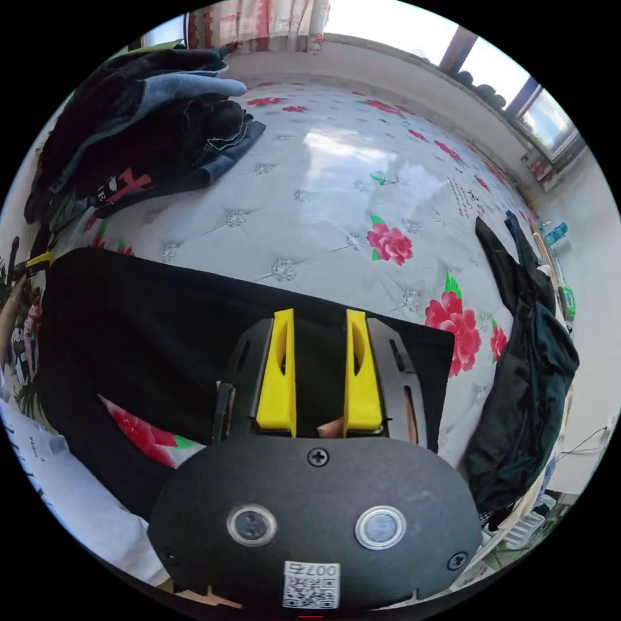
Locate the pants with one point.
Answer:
(162, 323)

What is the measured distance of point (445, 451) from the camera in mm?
234

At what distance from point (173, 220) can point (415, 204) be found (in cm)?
52.9

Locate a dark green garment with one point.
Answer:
(527,394)

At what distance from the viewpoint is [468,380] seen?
0.879ft

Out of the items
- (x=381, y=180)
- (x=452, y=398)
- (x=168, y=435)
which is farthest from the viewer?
(x=381, y=180)

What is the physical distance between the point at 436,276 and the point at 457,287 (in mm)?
62

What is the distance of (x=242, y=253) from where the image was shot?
0.881ft

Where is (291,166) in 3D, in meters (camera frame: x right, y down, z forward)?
(-0.045, -0.329, 0.320)

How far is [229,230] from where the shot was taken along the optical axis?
0.275 metres

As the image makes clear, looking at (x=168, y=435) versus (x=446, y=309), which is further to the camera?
(x=446, y=309)

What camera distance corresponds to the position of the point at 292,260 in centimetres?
27.4

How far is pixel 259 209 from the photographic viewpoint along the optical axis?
0.288 metres

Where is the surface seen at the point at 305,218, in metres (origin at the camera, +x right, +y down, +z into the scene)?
(-0.011, -0.172, 0.293)

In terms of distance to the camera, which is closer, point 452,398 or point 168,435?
point 168,435

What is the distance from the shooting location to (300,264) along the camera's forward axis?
274mm

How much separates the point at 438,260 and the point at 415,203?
0.505 feet

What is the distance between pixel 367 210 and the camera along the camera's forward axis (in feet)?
1.026

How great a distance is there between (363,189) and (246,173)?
253mm
